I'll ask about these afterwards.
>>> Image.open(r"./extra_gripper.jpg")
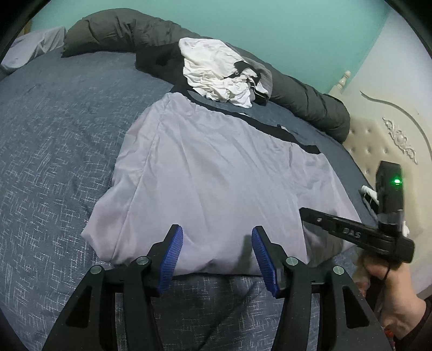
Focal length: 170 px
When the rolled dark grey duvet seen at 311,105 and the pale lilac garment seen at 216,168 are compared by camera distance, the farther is the rolled dark grey duvet.
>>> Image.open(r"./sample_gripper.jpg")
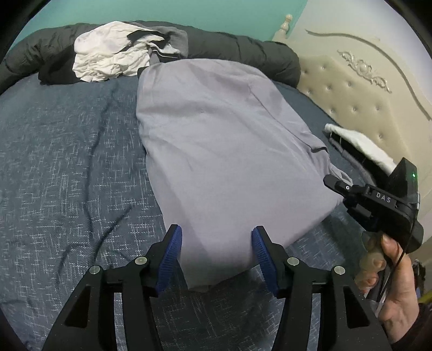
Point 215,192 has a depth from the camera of 15 cm.
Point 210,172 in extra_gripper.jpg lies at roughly 18 cm from the camera.
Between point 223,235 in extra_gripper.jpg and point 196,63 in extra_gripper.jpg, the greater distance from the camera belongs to point 196,63 in extra_gripper.jpg.
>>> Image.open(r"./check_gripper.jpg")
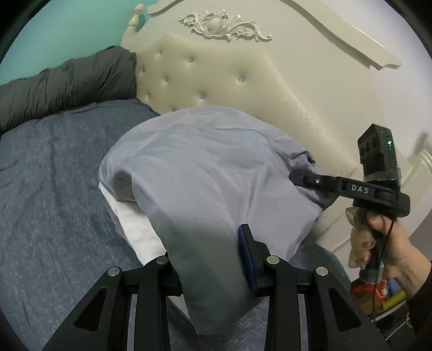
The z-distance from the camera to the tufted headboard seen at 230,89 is 39 cm.
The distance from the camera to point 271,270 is 6 cm.
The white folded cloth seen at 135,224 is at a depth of 15 cm.
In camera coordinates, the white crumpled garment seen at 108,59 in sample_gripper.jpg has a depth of 30 cm.
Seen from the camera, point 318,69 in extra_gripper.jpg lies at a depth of 87 cm.
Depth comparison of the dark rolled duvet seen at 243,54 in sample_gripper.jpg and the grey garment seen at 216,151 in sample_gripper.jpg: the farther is the dark rolled duvet.
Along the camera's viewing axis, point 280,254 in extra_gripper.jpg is 8 cm out.
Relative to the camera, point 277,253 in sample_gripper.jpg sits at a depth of 8 cm.
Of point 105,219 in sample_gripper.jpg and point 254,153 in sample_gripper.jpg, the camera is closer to point 105,219 in sample_gripper.jpg.
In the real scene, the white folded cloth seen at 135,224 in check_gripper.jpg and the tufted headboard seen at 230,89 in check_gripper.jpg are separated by 39 cm, point to point.
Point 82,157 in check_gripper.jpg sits 33 cm from the camera.
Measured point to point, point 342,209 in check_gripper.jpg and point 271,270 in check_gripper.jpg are 40 cm apart.
